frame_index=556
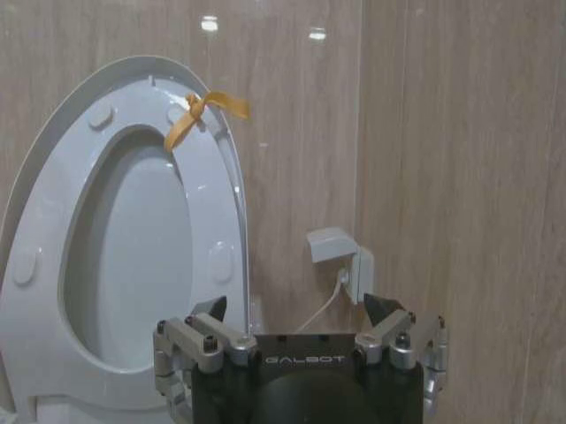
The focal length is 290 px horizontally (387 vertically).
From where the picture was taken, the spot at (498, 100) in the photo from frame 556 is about 33.5cm away.
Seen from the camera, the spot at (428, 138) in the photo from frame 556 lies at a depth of 47.8cm.
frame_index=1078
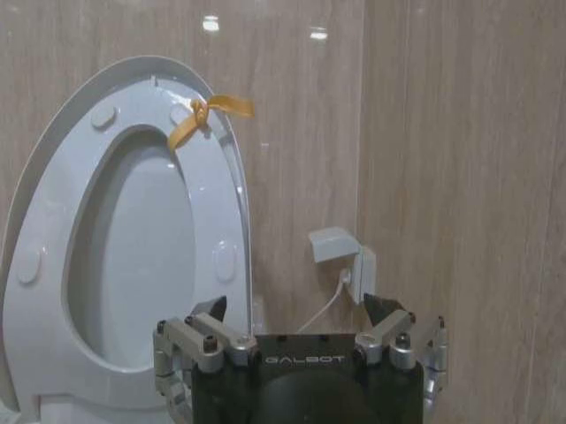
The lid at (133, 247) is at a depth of 50.4cm.
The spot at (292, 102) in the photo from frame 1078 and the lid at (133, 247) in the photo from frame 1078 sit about 47.4cm from each other.
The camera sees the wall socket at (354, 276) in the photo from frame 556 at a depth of 68.7cm.
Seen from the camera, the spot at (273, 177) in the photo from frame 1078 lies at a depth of 76.2cm.
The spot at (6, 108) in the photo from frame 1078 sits 71.8cm from the camera.
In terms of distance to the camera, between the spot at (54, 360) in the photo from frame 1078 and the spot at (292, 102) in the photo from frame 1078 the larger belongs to the spot at (292, 102) in the photo from frame 1078.
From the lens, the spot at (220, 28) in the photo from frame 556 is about 75.4cm away.
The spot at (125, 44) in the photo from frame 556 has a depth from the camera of 73.8cm.
